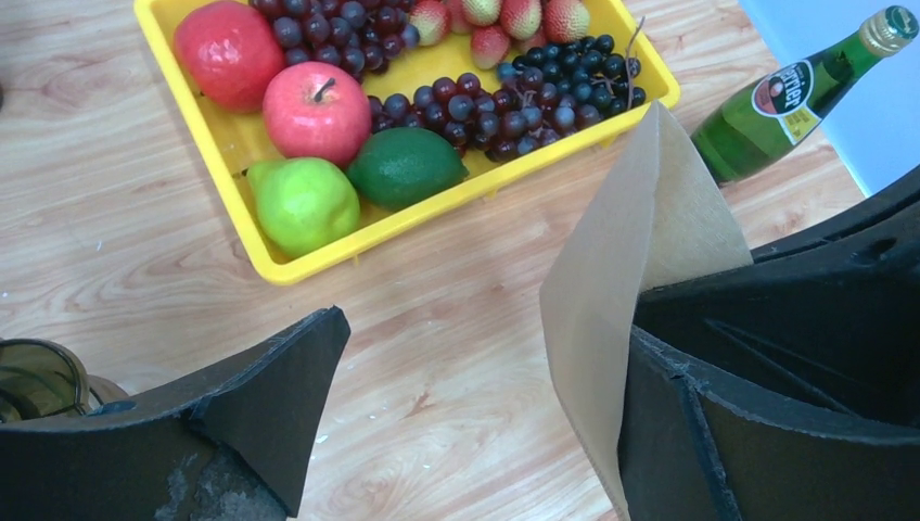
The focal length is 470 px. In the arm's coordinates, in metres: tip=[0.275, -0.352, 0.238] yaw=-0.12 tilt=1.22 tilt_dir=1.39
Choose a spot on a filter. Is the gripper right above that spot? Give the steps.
Filter: pixel (640, 229)
Spot straight below the gripper: (416, 379)
Gap right in the picture: about 0.039 m
Gap up in the picture: about 0.017 m
Picture right, in the arm's axes = (cos(yaw), sin(yaw)) = (cos(-0.12), sin(-0.12)) = (0.993, -0.120)
Picture up, in the arm's axes = (-sin(yaw), cos(yaw)) = (0.120, 0.993)
Move = gap right * picture right + gap up * picture up = 0.039 * (0.993, -0.120) + 0.017 * (0.120, 0.993) = (0.041, 0.012) m
New position = tip + move = (0.275, -0.352) + (0.041, 0.012) = (0.316, -0.340) m
Length of the move = sqrt(0.041^2 + 0.012^2) = 0.043 m
Lined up (within 0.02 m)? 0.043 >= 0.02, so no
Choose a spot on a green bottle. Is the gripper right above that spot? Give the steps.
Green bottle: pixel (793, 103)
Spot straight below the gripper: (416, 379)
Gap right in the picture: about 0.259 m
Gap up in the picture: about 0.192 m
Picture right, in the arm's axes = (cos(yaw), sin(yaw)) = (cos(-0.12), sin(-0.12)) = (0.993, -0.120)
Picture up, in the arm's axes = (-sin(yaw), cos(yaw)) = (0.120, 0.993)
Move = gap right * picture right + gap up * picture up = 0.259 * (0.993, -0.120) + 0.192 * (0.120, 0.993) = (0.280, 0.160) m
New position = tip + move = (0.275, -0.352) + (0.280, 0.160) = (0.555, -0.192) m
Length of the move = sqrt(0.280^2 + 0.160^2) = 0.322 m
Lined up (within 0.02 m)? 0.322 >= 0.02, so no
